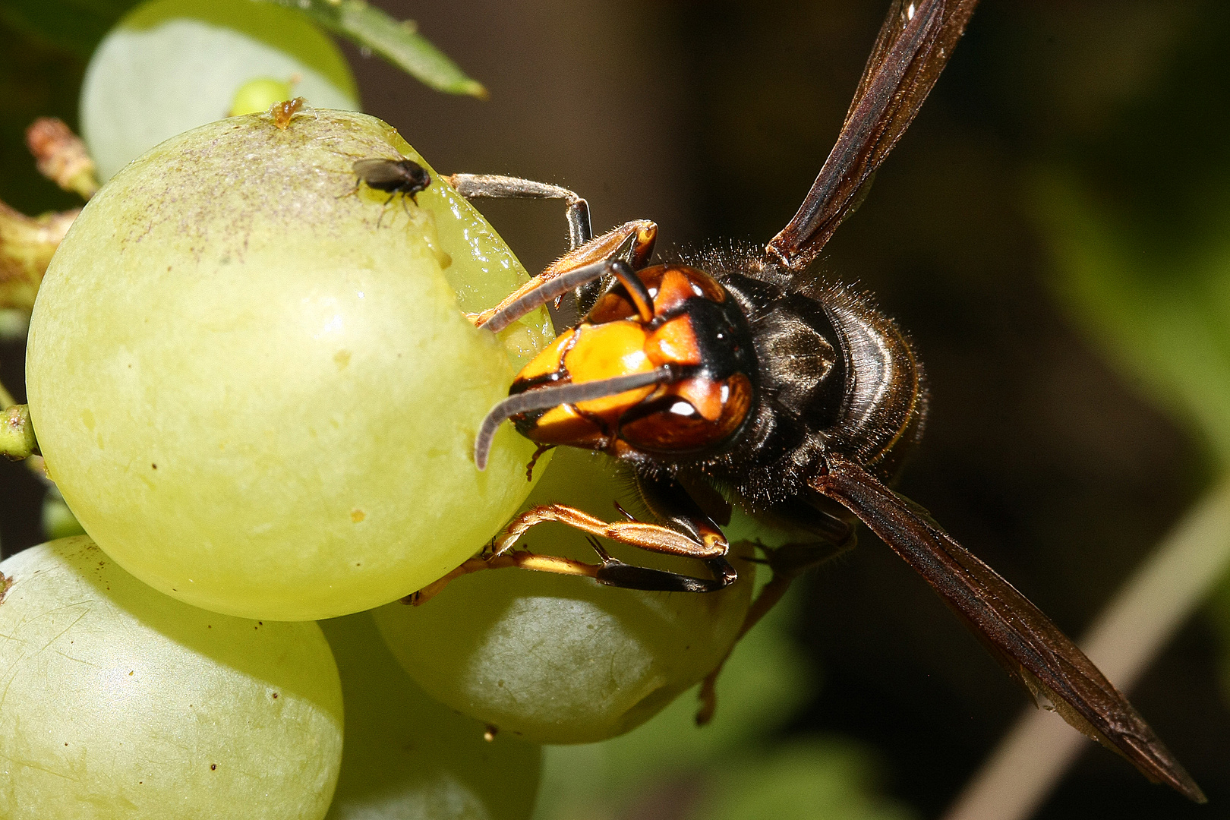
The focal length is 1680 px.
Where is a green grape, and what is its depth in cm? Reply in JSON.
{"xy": [277, 371], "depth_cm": 5.4}
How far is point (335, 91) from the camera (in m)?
0.078
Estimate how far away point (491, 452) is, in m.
0.058
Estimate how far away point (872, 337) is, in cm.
7.9
